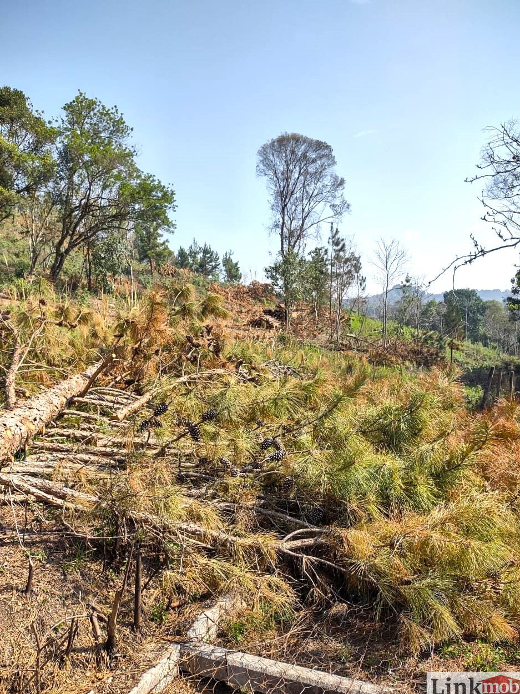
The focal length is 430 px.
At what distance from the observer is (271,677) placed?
191cm

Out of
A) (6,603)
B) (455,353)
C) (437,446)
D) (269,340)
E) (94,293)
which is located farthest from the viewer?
(455,353)

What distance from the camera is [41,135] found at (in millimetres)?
13897

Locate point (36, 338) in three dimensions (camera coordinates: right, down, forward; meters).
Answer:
(-2.09, -0.08, 4.08)

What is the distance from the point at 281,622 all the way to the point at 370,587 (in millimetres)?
519

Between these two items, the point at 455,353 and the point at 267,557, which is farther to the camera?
the point at 455,353

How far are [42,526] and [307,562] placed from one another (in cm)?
158

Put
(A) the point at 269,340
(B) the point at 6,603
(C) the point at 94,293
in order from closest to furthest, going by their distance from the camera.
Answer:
(B) the point at 6,603 → (A) the point at 269,340 → (C) the point at 94,293

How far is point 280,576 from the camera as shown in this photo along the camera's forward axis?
96.9 inches

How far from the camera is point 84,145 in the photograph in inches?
547

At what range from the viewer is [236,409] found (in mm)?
3136

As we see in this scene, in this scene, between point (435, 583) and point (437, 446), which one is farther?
point (437, 446)

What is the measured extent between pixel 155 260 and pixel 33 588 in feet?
84.8

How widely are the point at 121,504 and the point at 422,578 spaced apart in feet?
5.10

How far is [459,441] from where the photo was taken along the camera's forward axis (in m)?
3.08

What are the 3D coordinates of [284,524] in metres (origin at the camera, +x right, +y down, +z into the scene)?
(0.16, 1.14, 2.77)

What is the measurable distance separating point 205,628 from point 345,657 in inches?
27.5

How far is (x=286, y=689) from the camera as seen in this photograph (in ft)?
6.19

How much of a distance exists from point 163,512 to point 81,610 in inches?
22.9

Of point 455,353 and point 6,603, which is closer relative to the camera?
point 6,603

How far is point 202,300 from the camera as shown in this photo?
4935 mm

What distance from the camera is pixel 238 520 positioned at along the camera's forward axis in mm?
2584

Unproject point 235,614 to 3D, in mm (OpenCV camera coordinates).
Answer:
(-126, 1386, 2250)
